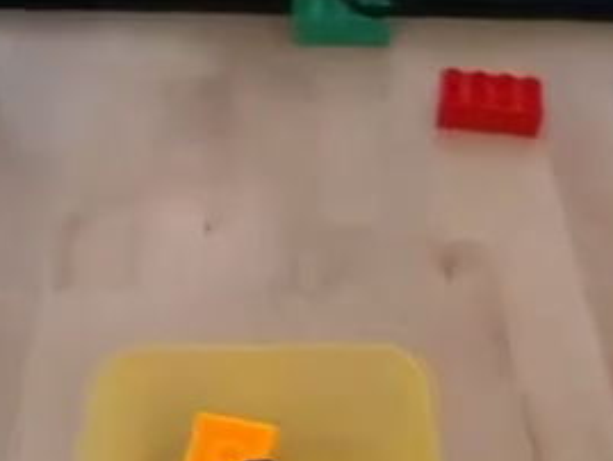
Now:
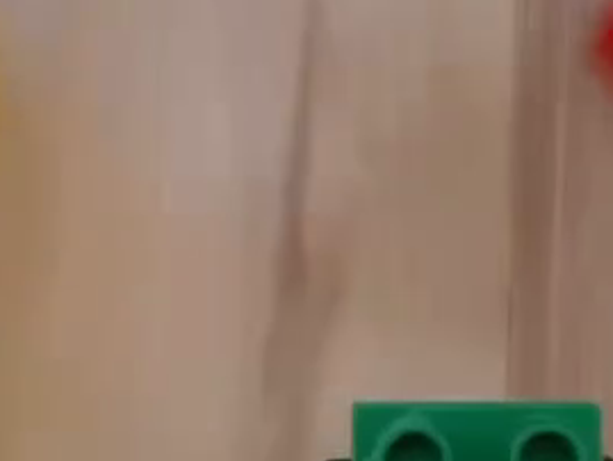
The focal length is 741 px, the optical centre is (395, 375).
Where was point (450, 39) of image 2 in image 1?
[594, 419]
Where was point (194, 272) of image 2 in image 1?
out of view
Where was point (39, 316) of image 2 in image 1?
out of view
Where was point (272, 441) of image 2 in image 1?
out of view
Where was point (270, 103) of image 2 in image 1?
out of view
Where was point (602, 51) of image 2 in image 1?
out of view
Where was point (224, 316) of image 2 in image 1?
out of view
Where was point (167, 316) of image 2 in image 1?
out of view
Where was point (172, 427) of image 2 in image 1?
out of view
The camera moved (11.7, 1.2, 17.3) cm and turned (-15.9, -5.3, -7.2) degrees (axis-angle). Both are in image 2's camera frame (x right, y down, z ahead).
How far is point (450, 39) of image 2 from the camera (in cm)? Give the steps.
In image 1: (594, 419)
Lens distortion: small
Without the rotation = (594, 419) rotated by (15.9, 5.3, 7.2) degrees = (680, 240)
Disparity in x = 680 − 450 = 230 px
Pixels from centre = 680 − 395 = 285 px
Depth = (focal length × move right − pixels from centre × move ahead) / disparity = (741 × 11.7 − 285 × 17.3) / 230 = (8669.7 − 4930.5) / 230 = 3739.2 / 230 = 16.3 cm
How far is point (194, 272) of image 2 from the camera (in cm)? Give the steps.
In image 1: out of view, so can't triangulate
Depth ≈ 14.4 cm
